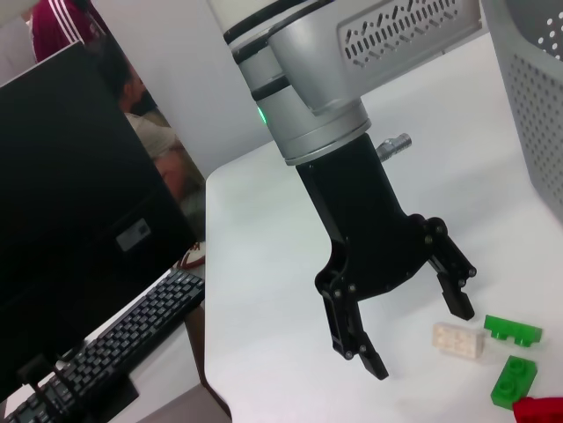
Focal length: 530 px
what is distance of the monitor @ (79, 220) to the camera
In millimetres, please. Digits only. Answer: 714
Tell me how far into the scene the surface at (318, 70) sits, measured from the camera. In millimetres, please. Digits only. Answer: 253
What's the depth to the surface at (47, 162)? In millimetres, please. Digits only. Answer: 665
